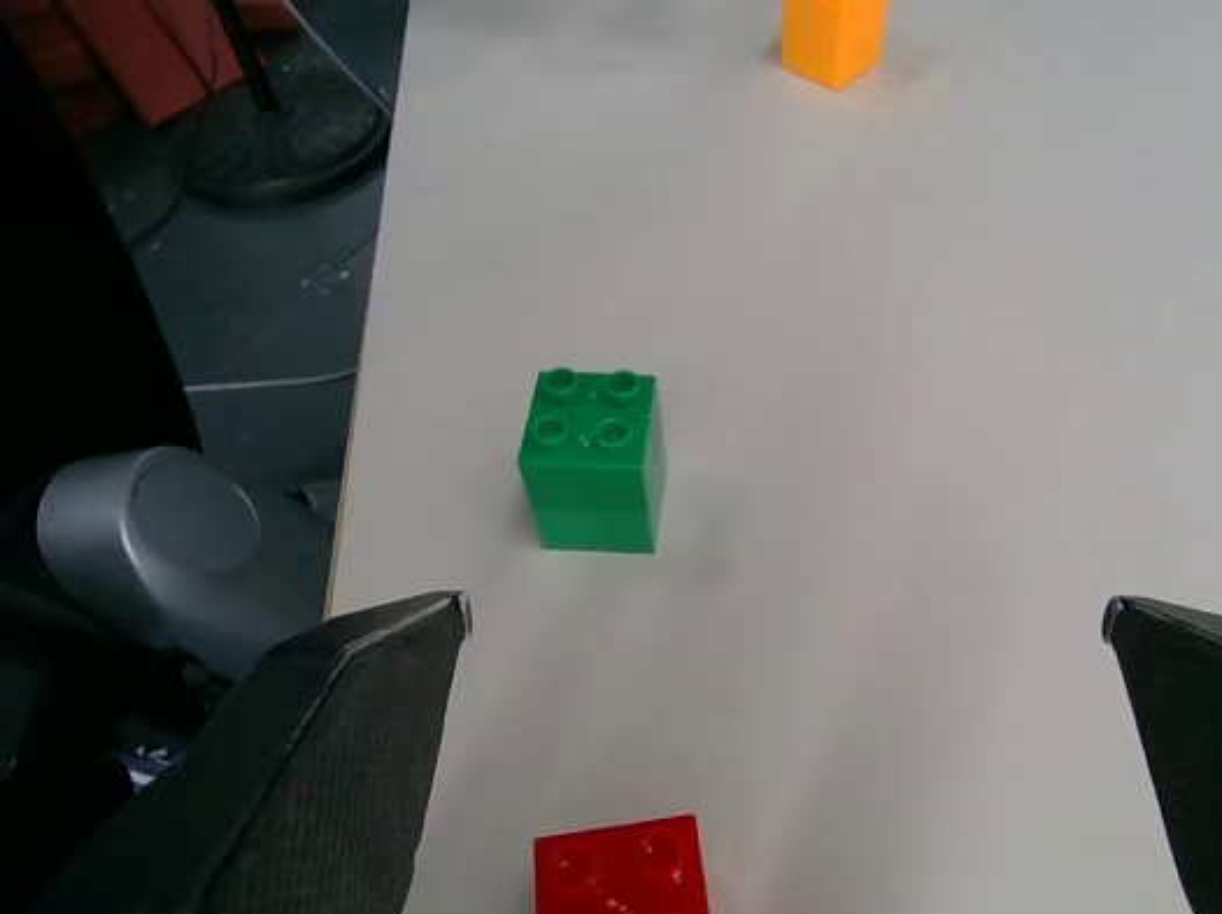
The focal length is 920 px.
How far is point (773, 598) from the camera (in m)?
0.233
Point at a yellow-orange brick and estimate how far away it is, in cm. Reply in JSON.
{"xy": [829, 36], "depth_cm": 35.0}
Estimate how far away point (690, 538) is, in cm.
24.4
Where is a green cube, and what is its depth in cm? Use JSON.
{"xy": [592, 459], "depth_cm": 21.1}
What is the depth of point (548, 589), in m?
0.237
